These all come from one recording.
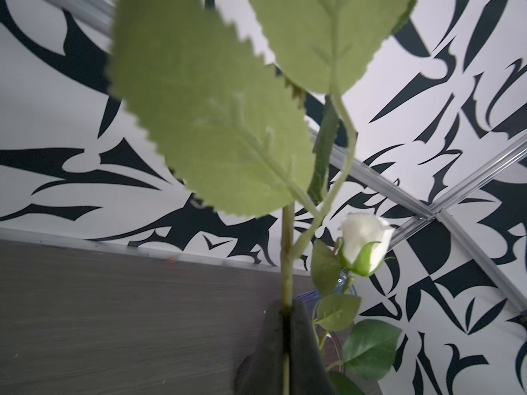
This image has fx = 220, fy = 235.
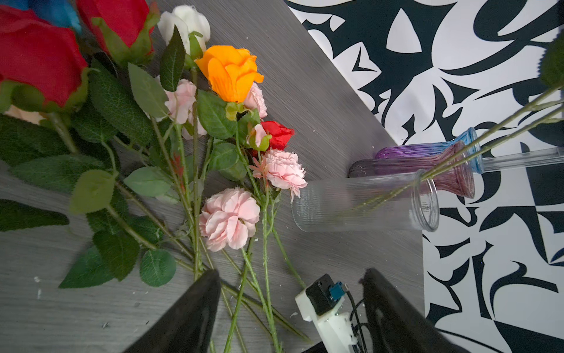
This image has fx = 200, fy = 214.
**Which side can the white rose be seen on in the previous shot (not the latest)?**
right

